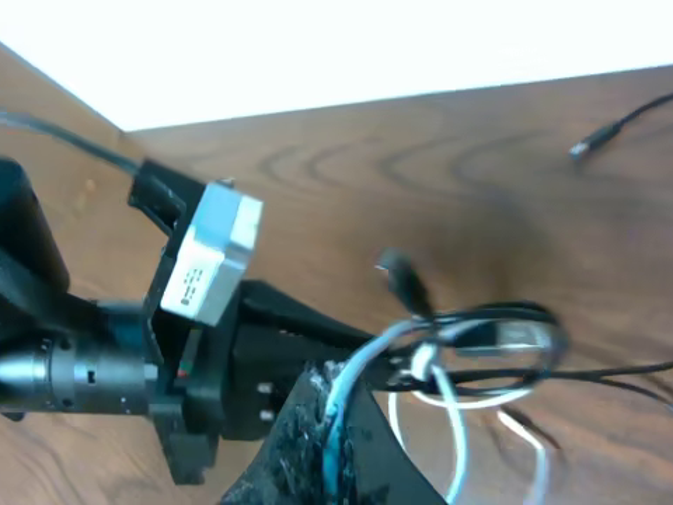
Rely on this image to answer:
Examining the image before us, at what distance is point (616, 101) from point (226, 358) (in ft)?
1.390

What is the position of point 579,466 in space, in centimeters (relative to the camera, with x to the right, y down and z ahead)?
(16.9, 14.9, 32.3)

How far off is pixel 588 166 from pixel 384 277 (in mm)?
210

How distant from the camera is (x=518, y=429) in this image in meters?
0.351

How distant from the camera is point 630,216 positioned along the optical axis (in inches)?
14.79

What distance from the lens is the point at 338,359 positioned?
0.217 m

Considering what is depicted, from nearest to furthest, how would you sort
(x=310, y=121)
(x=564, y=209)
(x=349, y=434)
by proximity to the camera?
1. (x=349, y=434)
2. (x=564, y=209)
3. (x=310, y=121)

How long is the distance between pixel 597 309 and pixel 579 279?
28mm

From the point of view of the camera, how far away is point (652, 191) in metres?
0.375

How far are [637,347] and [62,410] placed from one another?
0.370 meters

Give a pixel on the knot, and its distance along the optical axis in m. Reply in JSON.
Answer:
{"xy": [425, 362], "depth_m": 0.223}

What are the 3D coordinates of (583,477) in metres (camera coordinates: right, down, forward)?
(0.170, 0.155, 0.319)

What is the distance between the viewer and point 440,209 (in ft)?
1.546

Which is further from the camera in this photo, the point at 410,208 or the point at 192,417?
the point at 410,208

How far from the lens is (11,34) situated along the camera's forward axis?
76.2 centimetres

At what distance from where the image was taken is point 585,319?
0.361m

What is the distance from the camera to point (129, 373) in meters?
0.203

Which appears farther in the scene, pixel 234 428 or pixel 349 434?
pixel 234 428

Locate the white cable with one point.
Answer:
[356,372]
